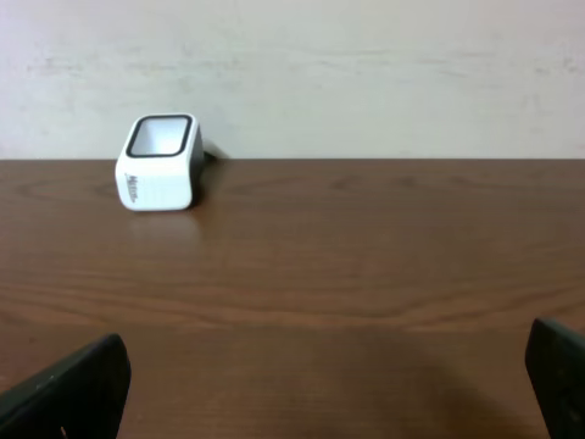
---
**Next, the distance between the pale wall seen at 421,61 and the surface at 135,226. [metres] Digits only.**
0.414

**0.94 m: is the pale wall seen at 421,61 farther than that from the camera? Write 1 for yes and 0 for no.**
0

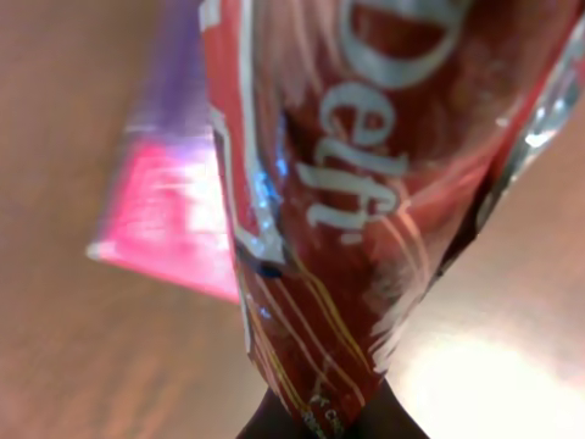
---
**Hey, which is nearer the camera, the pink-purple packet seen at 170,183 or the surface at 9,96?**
pink-purple packet seen at 170,183

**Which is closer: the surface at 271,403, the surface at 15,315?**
surface at 271,403

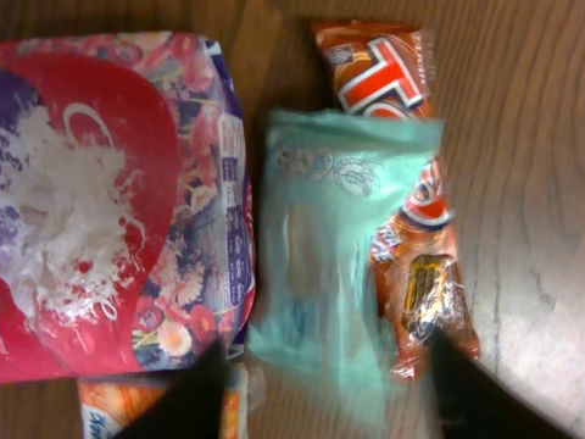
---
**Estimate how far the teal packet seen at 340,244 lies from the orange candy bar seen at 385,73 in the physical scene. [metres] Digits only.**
0.078

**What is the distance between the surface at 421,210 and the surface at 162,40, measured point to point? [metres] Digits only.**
0.123

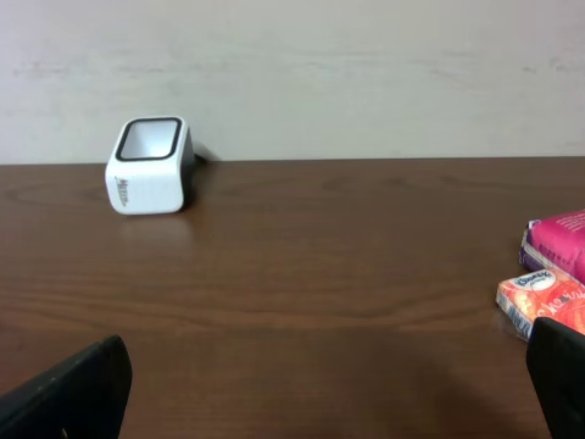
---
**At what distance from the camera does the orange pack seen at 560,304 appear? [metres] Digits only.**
0.288

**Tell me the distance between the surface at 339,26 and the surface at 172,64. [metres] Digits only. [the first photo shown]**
0.232

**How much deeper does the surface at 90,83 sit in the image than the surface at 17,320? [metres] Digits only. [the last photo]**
0.219

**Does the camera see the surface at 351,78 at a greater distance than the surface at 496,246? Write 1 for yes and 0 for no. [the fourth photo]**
1

